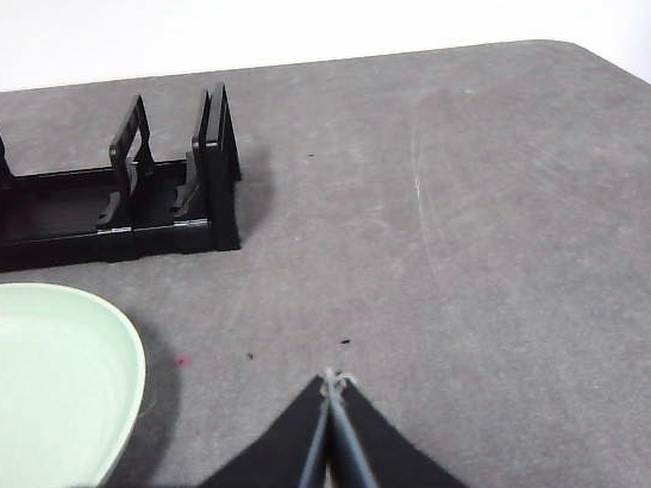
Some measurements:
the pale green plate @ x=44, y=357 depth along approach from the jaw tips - 14.8 cm
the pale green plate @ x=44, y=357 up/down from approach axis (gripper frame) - 7.3 cm down
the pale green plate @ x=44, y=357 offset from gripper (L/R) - 16.0 cm to the left
